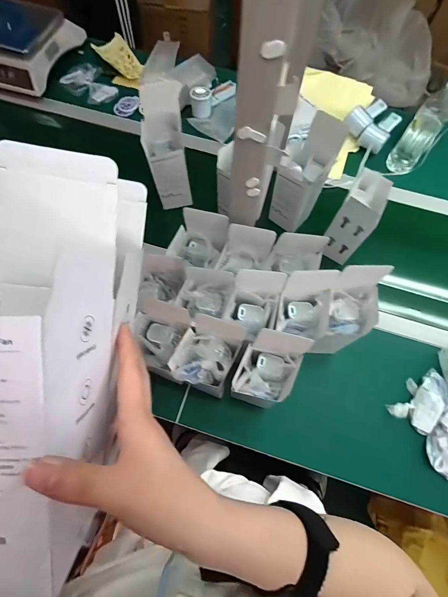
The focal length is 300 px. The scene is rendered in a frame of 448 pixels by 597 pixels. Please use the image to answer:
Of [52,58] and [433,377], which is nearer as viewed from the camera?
[433,377]

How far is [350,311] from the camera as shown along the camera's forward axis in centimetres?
47.7

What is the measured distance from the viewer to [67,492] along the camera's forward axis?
14.4 centimetres

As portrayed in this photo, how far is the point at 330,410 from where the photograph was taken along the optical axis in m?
0.71

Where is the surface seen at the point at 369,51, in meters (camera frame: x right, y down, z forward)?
(0.635, -1.082, 1.313)

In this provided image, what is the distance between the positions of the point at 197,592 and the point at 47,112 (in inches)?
44.25

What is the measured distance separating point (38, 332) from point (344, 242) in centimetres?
60.5

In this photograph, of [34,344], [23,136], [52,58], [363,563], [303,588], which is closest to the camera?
[34,344]

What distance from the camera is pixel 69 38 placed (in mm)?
848

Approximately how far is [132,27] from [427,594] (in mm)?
1806

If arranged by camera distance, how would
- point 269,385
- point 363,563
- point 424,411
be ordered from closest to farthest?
point 363,563, point 269,385, point 424,411

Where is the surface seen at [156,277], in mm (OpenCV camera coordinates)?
(-108, -33, 479)

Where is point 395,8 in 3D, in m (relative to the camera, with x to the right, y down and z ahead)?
(0.709, -1.195, 1.239)

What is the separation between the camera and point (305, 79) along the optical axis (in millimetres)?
850

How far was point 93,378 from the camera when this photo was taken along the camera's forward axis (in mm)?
190

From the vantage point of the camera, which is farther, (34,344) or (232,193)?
(232,193)

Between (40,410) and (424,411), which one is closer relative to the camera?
(40,410)

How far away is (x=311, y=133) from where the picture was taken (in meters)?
0.55

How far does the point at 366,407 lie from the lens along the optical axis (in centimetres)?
66.9

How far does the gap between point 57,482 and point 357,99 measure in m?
1.04

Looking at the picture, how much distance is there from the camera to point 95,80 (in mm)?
852

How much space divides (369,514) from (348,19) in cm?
206.3

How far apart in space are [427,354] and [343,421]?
232 mm
